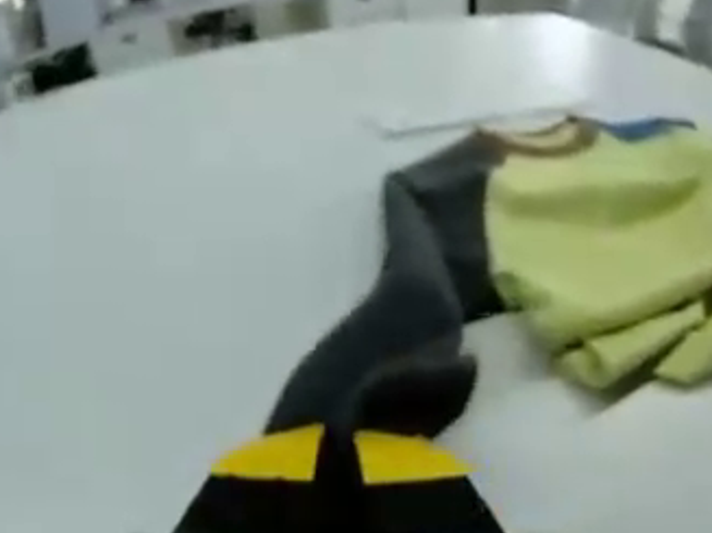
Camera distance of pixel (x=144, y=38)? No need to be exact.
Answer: Close to 182 centimeters.
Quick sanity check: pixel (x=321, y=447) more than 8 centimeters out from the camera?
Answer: Yep.
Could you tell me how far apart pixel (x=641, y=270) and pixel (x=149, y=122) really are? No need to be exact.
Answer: It's about 55 centimeters.
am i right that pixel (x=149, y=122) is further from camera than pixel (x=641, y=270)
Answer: Yep.
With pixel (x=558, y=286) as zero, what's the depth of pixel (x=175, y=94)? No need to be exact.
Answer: Pixel (x=175, y=94) is farther by 39 centimeters.
